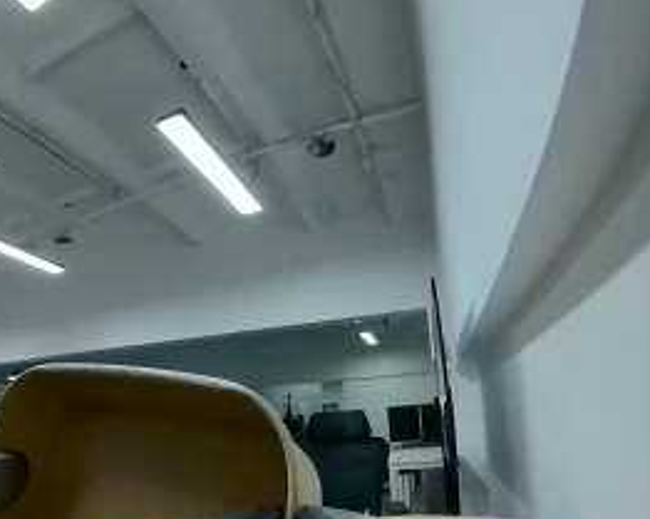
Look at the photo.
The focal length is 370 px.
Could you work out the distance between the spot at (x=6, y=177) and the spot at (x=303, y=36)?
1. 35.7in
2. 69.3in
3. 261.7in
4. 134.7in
4
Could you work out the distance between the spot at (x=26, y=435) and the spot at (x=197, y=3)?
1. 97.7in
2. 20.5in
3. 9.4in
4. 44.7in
1
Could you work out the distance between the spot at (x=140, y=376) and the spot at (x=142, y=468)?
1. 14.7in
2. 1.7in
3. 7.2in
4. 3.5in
2
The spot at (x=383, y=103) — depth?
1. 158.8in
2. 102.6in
2
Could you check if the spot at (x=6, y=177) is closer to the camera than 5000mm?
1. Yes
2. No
1
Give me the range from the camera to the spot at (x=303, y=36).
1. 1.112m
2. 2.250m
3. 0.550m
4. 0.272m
2
